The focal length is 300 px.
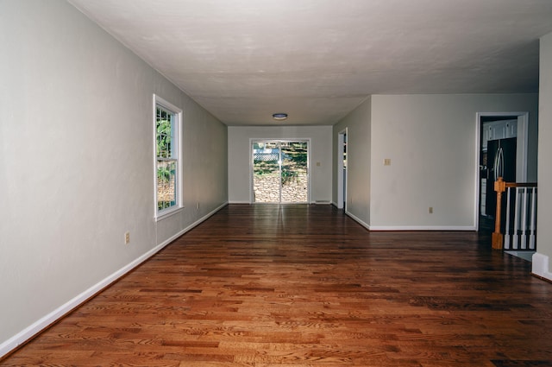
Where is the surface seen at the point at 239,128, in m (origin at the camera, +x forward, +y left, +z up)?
(9.14, 1.11, 1.67)

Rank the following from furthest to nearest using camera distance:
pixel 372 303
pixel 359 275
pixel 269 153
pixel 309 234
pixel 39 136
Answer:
pixel 269 153 → pixel 309 234 → pixel 359 275 → pixel 372 303 → pixel 39 136

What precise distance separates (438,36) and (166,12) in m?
2.49

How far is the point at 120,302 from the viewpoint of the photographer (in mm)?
2443

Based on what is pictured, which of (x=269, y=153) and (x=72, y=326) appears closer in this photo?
(x=72, y=326)

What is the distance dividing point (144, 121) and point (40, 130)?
62.8 inches

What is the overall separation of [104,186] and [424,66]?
12.7 feet

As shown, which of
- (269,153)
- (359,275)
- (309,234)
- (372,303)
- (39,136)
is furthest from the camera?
(269,153)

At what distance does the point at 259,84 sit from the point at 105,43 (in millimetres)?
2198

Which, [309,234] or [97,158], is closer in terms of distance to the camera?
[97,158]

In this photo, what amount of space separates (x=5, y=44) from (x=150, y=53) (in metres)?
1.69

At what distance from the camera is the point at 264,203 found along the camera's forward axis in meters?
9.17

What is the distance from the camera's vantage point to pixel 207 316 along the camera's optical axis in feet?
7.25

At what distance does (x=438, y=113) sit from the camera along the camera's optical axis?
17.2 feet

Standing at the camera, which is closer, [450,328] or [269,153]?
[450,328]

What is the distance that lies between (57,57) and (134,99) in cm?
115

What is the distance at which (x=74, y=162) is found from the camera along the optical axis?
7.61 feet

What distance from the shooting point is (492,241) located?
13.8 feet

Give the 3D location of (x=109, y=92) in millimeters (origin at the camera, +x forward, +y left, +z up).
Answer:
(2822, 1551, 846)

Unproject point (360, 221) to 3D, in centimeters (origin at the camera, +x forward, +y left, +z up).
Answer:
(594, -165, -75)

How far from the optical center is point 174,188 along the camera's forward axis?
4.71 meters

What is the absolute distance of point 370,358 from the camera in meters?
1.73

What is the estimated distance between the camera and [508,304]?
2432mm
